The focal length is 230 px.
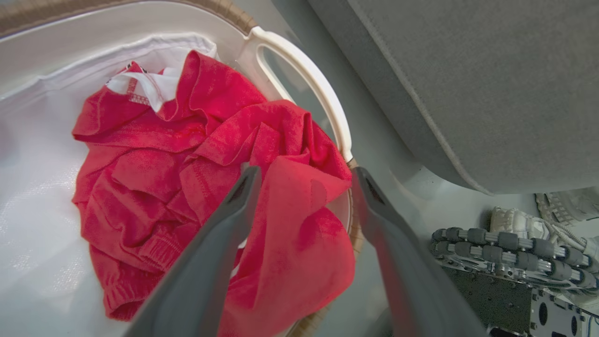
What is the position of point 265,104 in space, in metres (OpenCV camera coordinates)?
(-0.026, -0.042, 0.171)

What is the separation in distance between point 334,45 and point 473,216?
1.524 feet

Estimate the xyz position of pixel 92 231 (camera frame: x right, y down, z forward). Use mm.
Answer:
(-157, 54, 165)

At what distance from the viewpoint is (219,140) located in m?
0.164

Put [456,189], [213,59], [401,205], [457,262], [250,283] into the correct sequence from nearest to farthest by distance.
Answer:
1. [250,283]
2. [213,59]
3. [457,262]
4. [401,205]
5. [456,189]

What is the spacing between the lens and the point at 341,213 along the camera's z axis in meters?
0.184

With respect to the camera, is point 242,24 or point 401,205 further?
point 401,205

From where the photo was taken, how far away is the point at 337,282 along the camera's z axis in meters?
0.125

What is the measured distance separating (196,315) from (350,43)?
0.330 m

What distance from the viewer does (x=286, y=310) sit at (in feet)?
0.382

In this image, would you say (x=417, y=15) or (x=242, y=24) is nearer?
(x=242, y=24)

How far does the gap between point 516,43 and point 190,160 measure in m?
0.285

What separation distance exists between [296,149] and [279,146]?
13 mm

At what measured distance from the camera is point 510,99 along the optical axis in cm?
21.0

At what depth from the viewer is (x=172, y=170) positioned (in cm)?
17.3

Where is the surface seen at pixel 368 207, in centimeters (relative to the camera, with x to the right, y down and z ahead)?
(2.5, 1.7, 8.3)

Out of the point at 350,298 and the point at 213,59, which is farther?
the point at 350,298

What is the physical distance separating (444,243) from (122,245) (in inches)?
15.76

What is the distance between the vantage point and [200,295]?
0.057 metres

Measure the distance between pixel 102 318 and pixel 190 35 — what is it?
224 millimetres

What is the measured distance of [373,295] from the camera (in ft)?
1.144

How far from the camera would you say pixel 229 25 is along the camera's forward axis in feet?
0.523

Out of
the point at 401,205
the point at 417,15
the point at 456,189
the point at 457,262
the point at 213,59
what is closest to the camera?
the point at 213,59
